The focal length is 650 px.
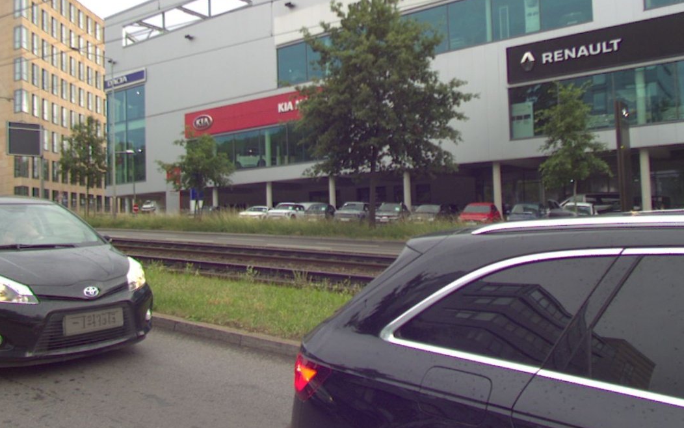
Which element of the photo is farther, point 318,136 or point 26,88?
point 26,88

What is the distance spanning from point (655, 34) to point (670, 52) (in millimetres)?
1227

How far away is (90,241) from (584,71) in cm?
3207

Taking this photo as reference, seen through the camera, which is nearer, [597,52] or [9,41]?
[597,52]

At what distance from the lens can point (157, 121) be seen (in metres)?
55.9

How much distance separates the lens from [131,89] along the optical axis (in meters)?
58.1

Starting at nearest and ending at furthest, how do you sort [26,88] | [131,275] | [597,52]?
[131,275]
[597,52]
[26,88]

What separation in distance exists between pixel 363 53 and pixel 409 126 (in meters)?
3.73

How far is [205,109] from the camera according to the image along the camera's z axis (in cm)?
5193

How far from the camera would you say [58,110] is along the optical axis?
78.1 metres

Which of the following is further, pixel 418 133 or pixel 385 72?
pixel 418 133

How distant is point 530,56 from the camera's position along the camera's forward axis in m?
35.6

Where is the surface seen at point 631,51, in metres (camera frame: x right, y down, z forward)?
(14.42, -7.87, 32.53)

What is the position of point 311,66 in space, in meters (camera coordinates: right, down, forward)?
(-1.45, -6.72, 30.02)

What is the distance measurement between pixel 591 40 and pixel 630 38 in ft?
6.06

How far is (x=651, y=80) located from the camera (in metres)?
80.3

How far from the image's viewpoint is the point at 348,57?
2747 cm

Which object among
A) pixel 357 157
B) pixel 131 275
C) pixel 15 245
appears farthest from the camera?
pixel 357 157

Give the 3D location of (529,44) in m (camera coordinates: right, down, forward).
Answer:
(10.25, -9.02, 35.51)

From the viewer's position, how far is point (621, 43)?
3277 centimetres

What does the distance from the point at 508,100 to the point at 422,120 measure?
30.7 feet

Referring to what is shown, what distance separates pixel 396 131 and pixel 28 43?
5834 centimetres

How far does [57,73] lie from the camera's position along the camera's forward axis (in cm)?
7812
